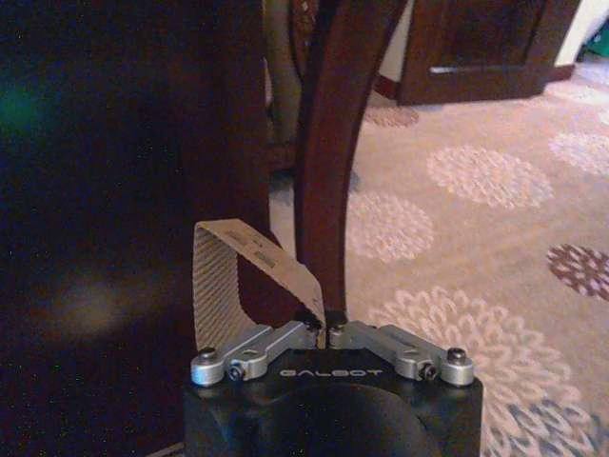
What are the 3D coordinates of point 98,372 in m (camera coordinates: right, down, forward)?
(-0.352, 0.247, 0.643)

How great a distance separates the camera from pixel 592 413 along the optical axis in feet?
2.241

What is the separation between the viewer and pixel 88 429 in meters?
0.575

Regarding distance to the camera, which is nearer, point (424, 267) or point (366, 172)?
point (424, 267)

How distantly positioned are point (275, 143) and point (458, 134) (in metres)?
0.905

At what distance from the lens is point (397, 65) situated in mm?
1826

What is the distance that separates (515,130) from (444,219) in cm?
85.1

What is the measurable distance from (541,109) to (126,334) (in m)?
2.120

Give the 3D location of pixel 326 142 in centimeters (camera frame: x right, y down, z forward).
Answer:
(2.9, -9.7, 41.0)

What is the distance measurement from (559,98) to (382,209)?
5.226 ft

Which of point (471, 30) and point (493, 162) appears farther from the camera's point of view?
point (471, 30)

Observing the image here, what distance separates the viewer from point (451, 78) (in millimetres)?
1821

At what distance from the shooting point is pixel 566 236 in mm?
1082

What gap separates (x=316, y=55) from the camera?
0.343 m

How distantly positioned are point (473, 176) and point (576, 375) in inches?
30.10

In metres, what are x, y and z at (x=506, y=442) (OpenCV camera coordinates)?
(0.359, 0.368, 0.641)

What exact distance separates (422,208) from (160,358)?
2.823ft

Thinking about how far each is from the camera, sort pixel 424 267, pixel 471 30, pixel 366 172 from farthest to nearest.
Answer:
pixel 471 30 → pixel 366 172 → pixel 424 267

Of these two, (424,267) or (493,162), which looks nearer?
(424,267)

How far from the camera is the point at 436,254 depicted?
1005 millimetres

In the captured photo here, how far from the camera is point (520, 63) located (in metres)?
1.874

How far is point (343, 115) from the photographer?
15.39 inches

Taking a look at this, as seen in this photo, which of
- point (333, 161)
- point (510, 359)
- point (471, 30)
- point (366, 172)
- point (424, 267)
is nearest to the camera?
point (333, 161)
